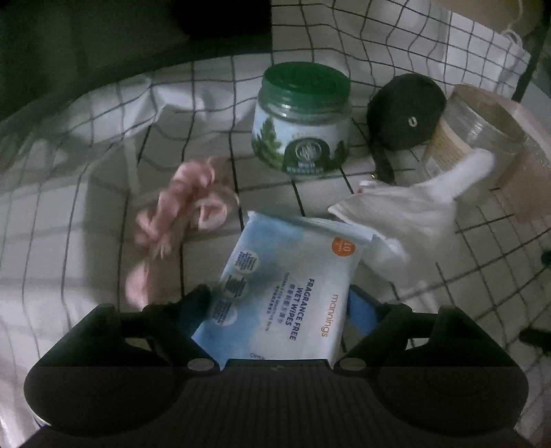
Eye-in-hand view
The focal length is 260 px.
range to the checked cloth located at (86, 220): 0.14 meters
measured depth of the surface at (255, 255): 0.15 meters
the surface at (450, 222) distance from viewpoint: 0.16 meters
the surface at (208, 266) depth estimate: 0.17 meters
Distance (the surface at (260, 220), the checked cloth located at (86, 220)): 0.12 meters
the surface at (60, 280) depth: 0.12 meters
